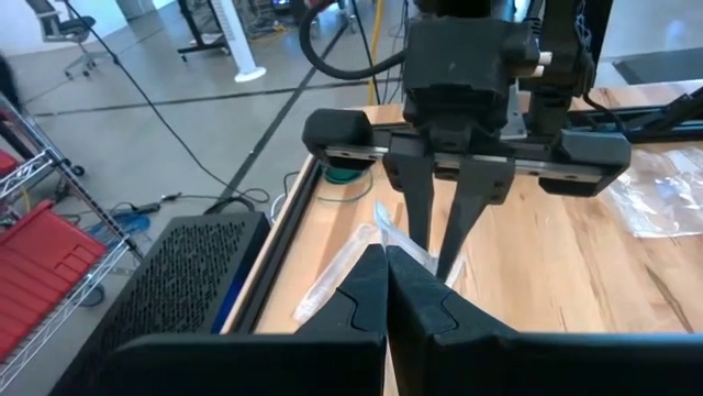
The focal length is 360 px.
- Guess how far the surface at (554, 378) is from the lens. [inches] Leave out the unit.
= 1.4
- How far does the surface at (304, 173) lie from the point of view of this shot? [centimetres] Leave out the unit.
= 60.0
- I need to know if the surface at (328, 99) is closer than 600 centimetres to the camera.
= Yes
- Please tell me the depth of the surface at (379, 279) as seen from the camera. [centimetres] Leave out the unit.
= 7.9
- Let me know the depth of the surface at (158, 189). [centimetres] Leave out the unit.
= 220.3
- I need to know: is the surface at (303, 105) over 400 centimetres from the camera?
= No
